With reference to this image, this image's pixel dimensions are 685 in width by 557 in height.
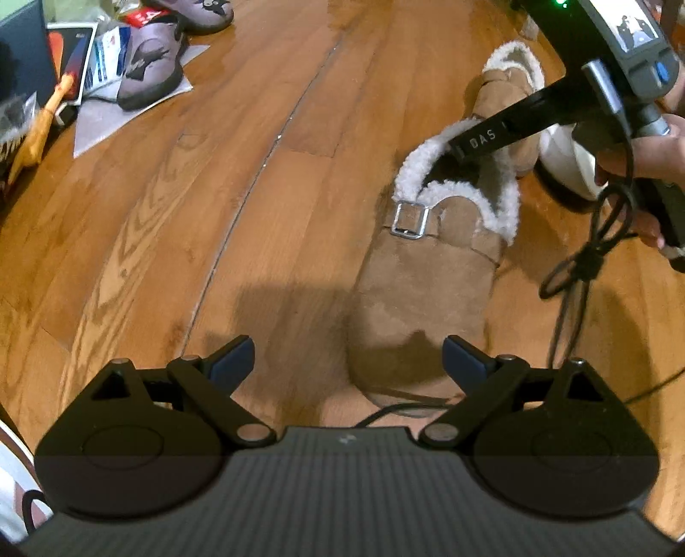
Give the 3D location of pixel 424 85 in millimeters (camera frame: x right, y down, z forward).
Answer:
(112, -260, 389)

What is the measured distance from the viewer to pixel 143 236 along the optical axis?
276 millimetres

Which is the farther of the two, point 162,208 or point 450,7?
point 450,7

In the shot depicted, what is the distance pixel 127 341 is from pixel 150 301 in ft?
0.142

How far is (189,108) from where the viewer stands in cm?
36.1

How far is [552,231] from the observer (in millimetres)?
289

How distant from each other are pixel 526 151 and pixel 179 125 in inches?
16.33

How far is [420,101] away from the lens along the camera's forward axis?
0.370 metres

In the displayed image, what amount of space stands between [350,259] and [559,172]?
25.9cm

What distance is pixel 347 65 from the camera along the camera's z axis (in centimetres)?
40.4

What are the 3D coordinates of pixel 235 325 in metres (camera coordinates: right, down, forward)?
(-0.087, 0.045, 0.243)

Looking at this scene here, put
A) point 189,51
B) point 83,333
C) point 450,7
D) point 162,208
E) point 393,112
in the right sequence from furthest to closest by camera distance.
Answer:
point 450,7 > point 189,51 > point 393,112 > point 162,208 > point 83,333

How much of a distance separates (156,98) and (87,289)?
0.296 metres

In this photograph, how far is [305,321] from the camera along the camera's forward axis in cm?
24.7

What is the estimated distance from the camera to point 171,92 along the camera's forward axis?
37.8 cm

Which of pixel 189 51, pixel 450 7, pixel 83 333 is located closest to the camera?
pixel 83 333

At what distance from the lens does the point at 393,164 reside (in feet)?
1.042

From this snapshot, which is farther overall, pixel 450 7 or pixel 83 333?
pixel 450 7

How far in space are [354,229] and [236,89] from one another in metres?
0.283

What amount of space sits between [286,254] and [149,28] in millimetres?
473

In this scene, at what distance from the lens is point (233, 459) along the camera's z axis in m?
0.051

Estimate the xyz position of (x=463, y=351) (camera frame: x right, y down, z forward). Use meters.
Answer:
(0.046, 0.032, 0.116)

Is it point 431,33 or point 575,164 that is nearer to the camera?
point 575,164
